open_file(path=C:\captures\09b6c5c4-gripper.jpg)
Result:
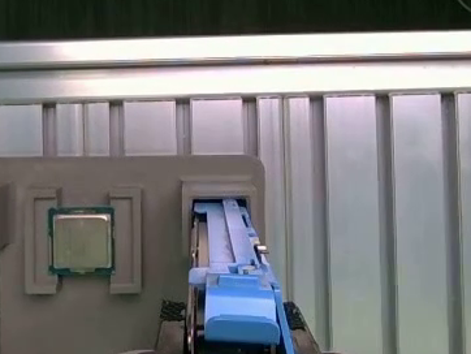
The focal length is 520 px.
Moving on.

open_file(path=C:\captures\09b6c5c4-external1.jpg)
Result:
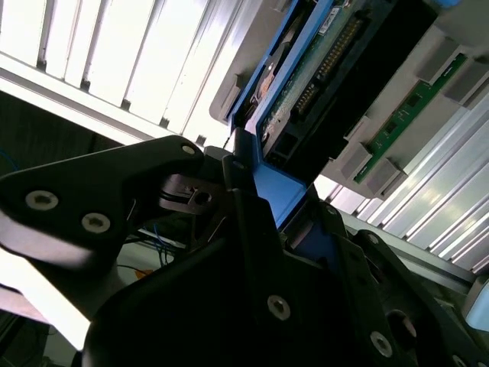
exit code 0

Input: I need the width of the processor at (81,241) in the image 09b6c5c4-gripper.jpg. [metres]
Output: about 0.035 m
